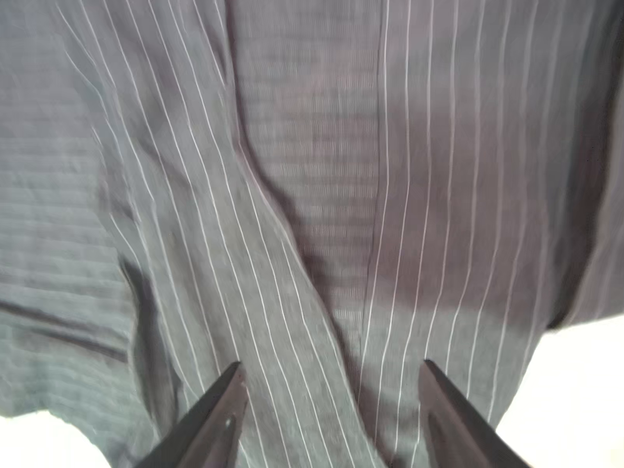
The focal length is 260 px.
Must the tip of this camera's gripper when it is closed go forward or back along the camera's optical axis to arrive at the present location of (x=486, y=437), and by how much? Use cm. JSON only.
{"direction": "back", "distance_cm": 3.6}

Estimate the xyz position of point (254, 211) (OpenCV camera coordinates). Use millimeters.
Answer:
(-37, -14, 173)

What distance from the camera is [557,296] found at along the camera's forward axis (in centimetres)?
13.2

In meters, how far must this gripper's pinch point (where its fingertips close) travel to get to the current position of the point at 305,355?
0.079

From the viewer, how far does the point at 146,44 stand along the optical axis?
187 mm

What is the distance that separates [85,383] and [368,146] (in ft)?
0.871

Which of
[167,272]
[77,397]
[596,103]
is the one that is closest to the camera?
[596,103]

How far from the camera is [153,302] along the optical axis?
0.642 feet

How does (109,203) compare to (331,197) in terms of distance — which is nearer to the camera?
(331,197)

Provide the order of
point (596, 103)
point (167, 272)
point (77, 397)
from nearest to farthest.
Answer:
1. point (596, 103)
2. point (167, 272)
3. point (77, 397)

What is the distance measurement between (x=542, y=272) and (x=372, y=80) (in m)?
0.138

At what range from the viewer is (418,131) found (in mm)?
145

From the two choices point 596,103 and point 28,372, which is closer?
point 596,103

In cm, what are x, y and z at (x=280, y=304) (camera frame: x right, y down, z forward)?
(-2.0, 4.2, 17.2)

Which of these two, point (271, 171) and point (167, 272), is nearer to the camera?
point (271, 171)

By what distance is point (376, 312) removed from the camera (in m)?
0.157

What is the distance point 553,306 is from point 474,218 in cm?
6.0

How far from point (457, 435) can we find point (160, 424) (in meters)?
0.214

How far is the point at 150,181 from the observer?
0.191m

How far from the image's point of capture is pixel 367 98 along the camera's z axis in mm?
151

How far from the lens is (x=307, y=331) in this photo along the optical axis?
0.169m

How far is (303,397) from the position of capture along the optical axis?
0.564 ft

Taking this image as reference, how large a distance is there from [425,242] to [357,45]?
11.5cm

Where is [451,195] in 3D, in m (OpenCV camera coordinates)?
(0.080, -0.020, 0.143)

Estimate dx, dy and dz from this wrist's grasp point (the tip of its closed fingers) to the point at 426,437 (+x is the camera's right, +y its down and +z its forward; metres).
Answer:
(0.032, 0.016, -0.009)

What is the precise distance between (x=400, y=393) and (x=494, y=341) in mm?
61

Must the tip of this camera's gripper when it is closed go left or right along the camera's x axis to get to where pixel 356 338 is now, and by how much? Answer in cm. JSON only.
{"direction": "right", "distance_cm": 2.2}
